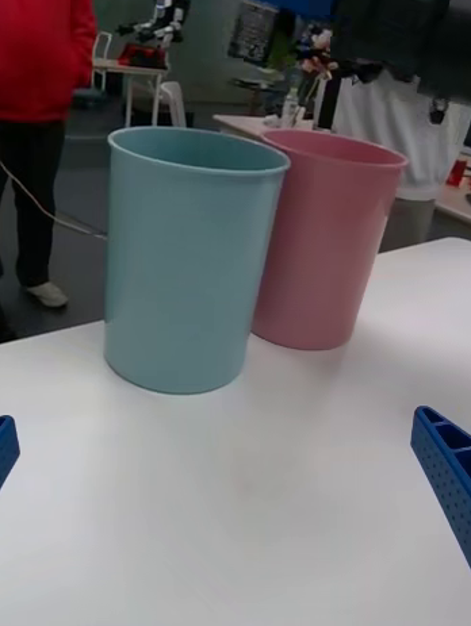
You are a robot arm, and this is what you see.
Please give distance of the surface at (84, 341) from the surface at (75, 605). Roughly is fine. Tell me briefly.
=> About 0.27 m, straight-line.
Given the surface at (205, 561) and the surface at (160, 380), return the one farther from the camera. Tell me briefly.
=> The surface at (160, 380), by depth.
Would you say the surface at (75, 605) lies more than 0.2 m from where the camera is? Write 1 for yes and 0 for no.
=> 1
